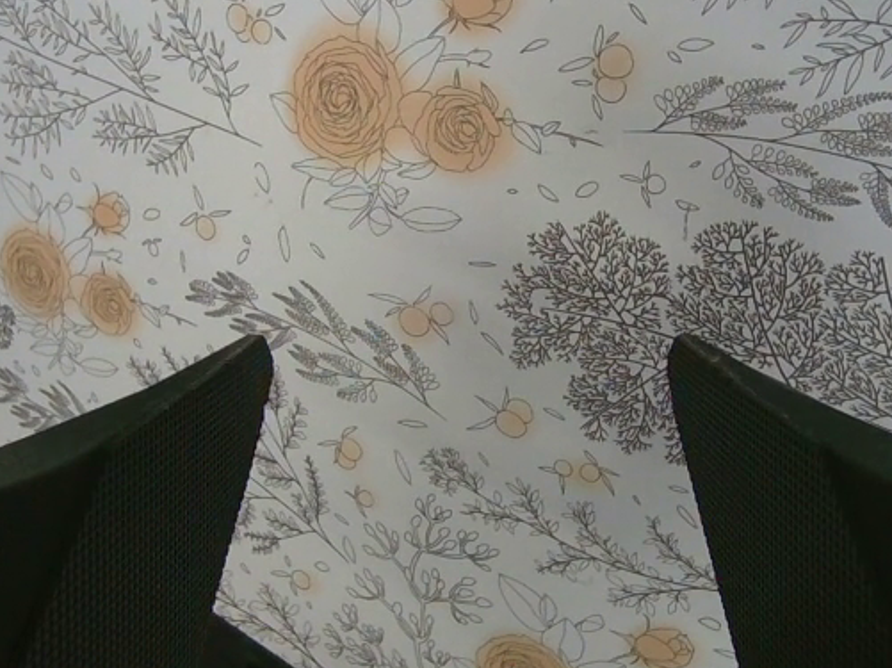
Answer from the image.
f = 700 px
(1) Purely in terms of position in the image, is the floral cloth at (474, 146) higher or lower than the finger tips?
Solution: higher
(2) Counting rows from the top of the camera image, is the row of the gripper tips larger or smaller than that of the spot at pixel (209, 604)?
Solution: smaller
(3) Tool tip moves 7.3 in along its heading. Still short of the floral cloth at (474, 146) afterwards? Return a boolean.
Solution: false
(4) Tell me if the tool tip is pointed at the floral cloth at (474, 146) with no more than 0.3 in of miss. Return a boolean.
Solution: false
